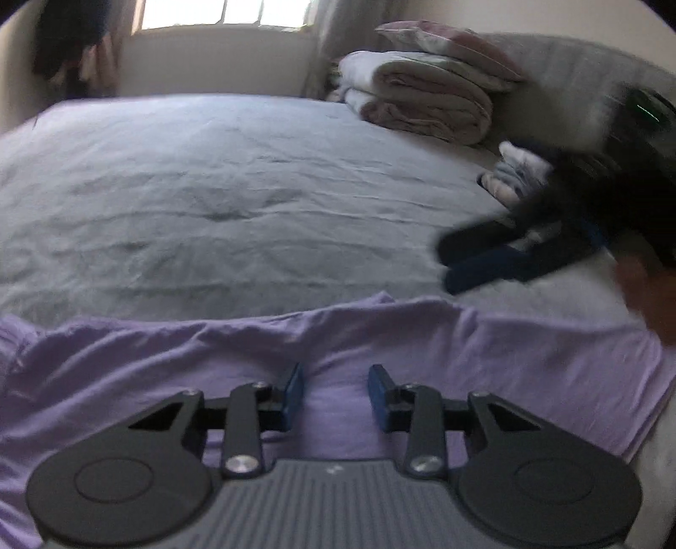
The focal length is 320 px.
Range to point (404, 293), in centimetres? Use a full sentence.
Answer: Point (404, 293) lies at roughly 23.7 cm from the camera.
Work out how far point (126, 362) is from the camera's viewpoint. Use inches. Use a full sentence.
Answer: The camera sees point (126, 362) at a depth of 5.2 in.
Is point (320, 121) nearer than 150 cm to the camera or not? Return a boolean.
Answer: true
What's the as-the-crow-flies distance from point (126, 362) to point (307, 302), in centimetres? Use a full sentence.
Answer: Taking depth into account, point (126, 362) and point (307, 302) are 12.0 cm apart.
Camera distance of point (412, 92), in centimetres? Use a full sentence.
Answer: Point (412, 92) appears at a camera distance of 86.7 cm.
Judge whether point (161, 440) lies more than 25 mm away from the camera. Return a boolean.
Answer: true
